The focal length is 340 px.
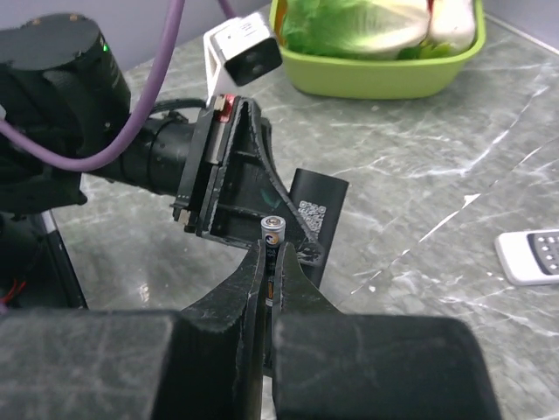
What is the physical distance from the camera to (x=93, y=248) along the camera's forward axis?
1.318ft

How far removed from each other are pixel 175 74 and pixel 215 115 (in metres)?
0.377

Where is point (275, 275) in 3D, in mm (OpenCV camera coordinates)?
(-3, 20, 104)

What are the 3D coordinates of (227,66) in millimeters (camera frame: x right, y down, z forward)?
(-41, -99, 240)

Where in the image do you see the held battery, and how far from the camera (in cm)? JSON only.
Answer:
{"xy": [272, 234], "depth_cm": 14.2}

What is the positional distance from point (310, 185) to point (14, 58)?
188mm

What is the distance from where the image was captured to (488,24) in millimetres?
555

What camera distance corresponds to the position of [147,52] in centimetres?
60.2

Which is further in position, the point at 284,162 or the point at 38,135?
the point at 284,162

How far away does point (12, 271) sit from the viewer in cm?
36.3

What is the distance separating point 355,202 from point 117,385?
15.29 inches

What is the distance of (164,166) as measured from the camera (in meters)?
0.242

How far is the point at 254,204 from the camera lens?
24.1 cm

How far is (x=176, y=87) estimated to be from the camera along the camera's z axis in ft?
1.761

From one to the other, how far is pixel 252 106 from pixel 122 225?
0.881 feet

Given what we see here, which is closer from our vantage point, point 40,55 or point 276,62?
point 40,55

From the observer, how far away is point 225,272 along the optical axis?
1.225 feet

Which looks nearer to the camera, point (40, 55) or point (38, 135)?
point (40, 55)
